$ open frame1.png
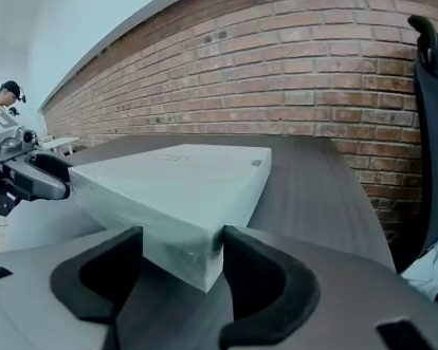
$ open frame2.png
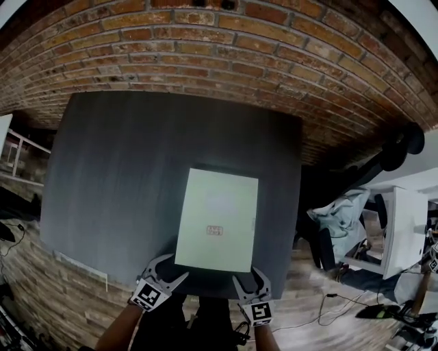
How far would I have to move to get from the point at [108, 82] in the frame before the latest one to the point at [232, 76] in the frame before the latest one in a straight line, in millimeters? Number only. 993
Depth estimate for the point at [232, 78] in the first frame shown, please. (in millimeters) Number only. 615
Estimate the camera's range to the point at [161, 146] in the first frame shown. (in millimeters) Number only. 676
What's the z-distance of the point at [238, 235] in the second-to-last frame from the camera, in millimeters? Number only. 99
